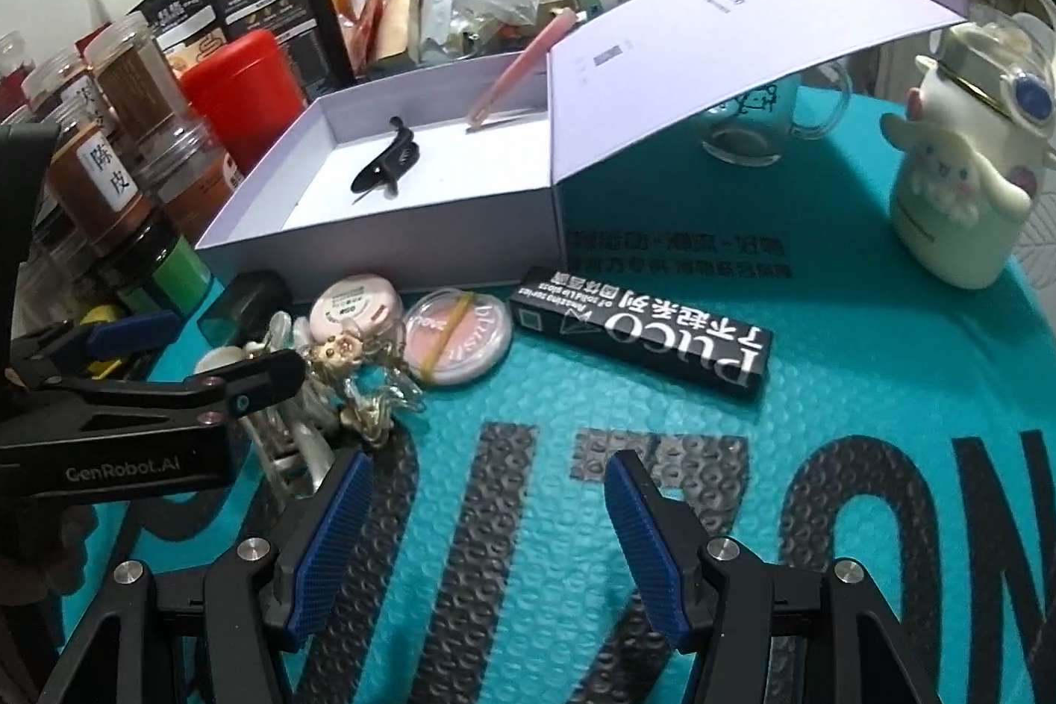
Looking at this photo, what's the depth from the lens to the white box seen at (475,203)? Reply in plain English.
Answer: I'd estimate 20.3 centimeters.
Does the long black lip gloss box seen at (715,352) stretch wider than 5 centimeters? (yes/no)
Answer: no
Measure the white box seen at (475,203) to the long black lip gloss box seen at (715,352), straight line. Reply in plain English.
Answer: Around 12.2 centimeters.
